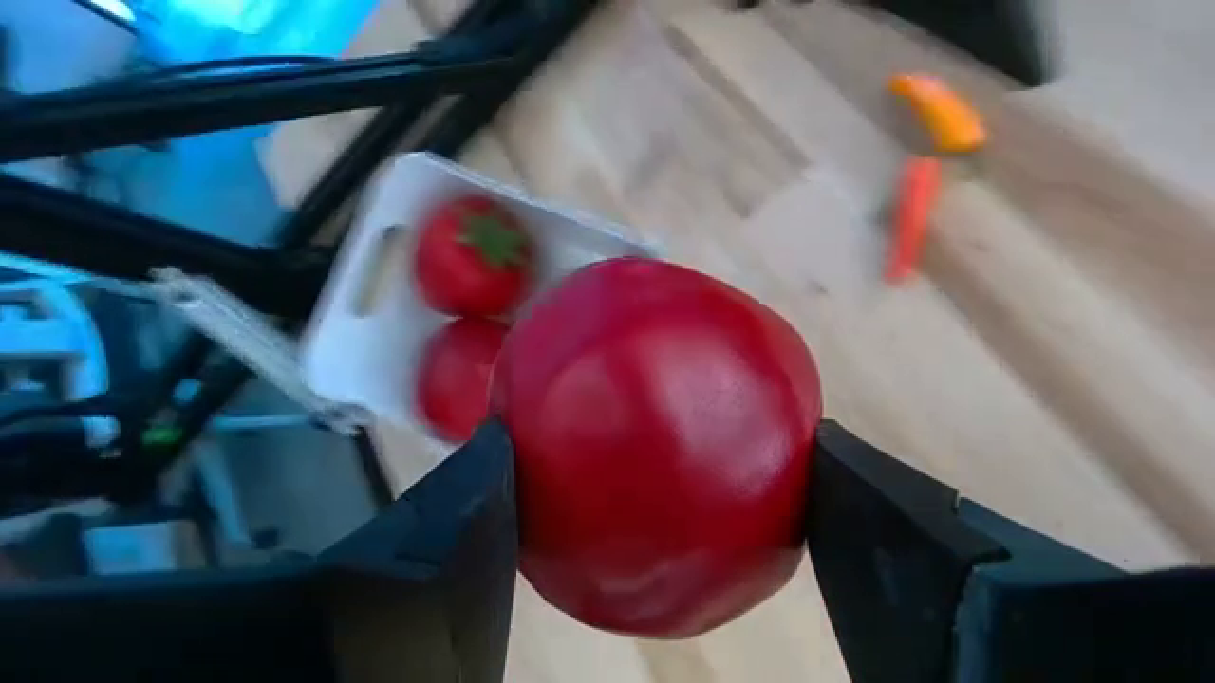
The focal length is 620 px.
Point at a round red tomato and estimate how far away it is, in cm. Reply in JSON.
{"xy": [655, 399], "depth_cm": 9.0}
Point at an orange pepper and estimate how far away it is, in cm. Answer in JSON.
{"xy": [952, 120], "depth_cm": 26.4}
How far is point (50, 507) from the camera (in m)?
0.49
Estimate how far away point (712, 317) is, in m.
0.10
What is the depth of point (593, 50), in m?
0.38
